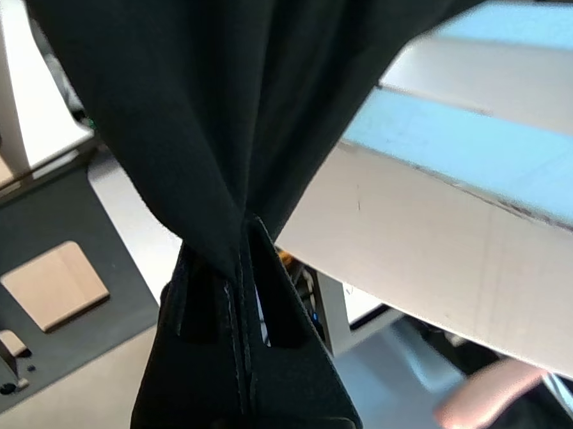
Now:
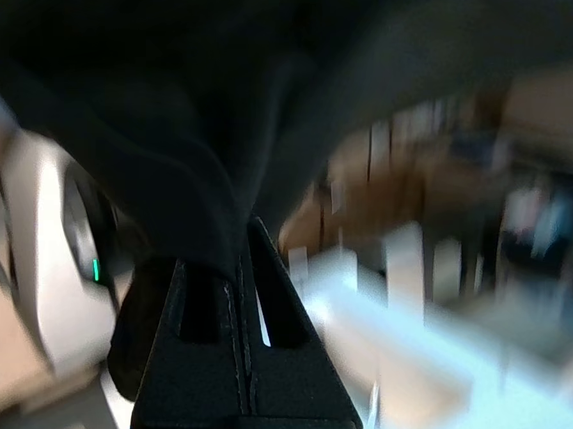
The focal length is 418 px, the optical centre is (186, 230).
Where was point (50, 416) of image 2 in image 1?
[25, 217]
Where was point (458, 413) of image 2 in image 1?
out of view
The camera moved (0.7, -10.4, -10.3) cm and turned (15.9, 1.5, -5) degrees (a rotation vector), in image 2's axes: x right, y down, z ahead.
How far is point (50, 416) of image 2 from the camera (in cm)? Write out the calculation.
Match in image 1: (25, 217)
Lens distortion: small
Corrected for the turn = (25, 217) rotated by (-15.9, -1.5, 5) degrees = (5, 320)
Parallax in y = 320 − 416 = -96 px
Pixels from centre = 320 − 230 = 90 px
Depth = (focal length × move down − pixels from centre × move ahead) / parallax = (418 × (-10.4) − 90 × (-10.3)) / (-96) = (-4347.2 − (-927)) / (-96) = -3420.2 / (-96) = 35.6 cm
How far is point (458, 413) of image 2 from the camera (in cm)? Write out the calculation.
Match in image 1: out of view, so can't triangulate
Depth by eye ≈ 25.9 cm
